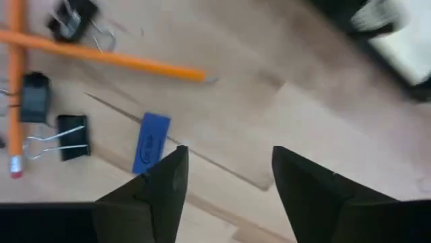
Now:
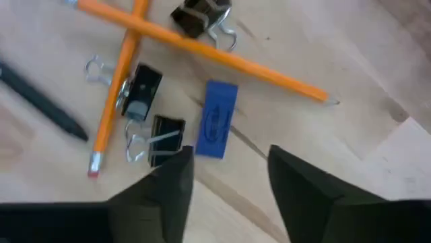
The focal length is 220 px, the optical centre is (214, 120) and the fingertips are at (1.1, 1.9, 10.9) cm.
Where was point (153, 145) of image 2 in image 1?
[58, 142]
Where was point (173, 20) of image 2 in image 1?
[51, 30]
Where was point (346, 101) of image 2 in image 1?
[225, 77]
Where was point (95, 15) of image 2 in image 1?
out of view
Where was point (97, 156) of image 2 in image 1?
[15, 159]
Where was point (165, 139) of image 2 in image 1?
[68, 134]
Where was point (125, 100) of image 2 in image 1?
[21, 108]
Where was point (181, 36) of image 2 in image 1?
[63, 43]
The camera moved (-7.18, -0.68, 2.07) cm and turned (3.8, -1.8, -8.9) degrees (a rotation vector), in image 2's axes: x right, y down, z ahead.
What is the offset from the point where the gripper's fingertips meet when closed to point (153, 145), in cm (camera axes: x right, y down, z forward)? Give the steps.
Match in image 1: (58, 142)
Lens distortion: small
With the camera's turn undone = (58, 142) rotated by (-3.8, 1.8, 8.9) degrees = (65, 133)
Parallax in x = 65 - 153 = -88 px
Pixels from centre = 65 - 214 = -149 px
Depth = (focal length · move right - pixels from centre · move ahead) / parallax = (220 · (-7.18) - (-149) · 2.07) / (-88) = (-1579.6 - (-308.43)) / (-88) = -1271.17 / (-88) = 14.4 cm
Right of the camera = (x - centre x) · depth / focal length = (153 - 214) · 14.4 / 220 = -4.0 cm
Down from the camera = (y - centre y) · depth / focal length = (145 - 120) · 14.4 / 220 = 1.6 cm
From the fingertips = (right, down, depth) - fingertips = (-4.0, 1.6, 14.4) - (1.1, 1.9, 10.9) = (-5.1, -0.3, 3.5) cm
Is that point where the fingertips would close? no
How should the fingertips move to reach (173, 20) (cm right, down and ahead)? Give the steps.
Match in image 1: (51, 30)
Lens distortion: small
With the camera's turn undone = (51, 30) rotated by (-3.8, 1.8, 8.9) degrees = (80, 26)
Parallax in x = 80 - 173 = -93 px
Pixels from centre = 80 - 214 = -134 px
Depth = (focal length · move right - pixels from centre · move ahead) / parallax = (220 · (-7.18) - (-134) · 2.07) / (-93) = (-1579.6 - (-277.38)) / (-93) = -1302.22 / (-93) = 14.0 cm
Right of the camera = (x - centre x) · depth / focal length = (173 - 214) · 14.0 / 220 = -2.6 cm
Down from the camera = (y - centre y) · depth / focal length = (20 - 120) · 14.0 / 220 = -6.4 cm
From the fingertips = (right, down, depth) - fingertips = (-2.6, -6.4, 14.0) - (1.1, 1.9, 10.9) = (-3.7, -8.3, 3.1) cm
Is that point where the fingertips would close? no
